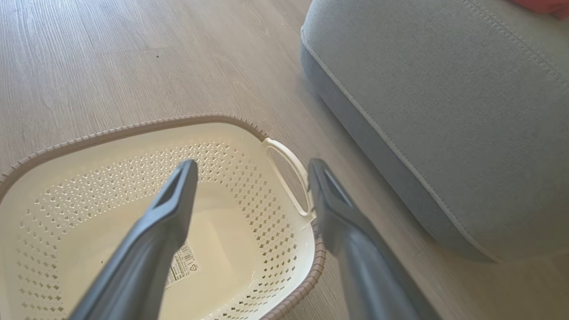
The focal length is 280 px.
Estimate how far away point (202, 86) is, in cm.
59.0
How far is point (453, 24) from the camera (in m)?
0.369
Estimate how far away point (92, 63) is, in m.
0.541
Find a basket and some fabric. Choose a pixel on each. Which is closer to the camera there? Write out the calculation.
Basket: pixel (65, 205), depth ≈ 30.8 cm
Fabric: pixel (481, 83), depth ≈ 35.4 cm
Depths: 30.8 < 35.4
Answer: basket
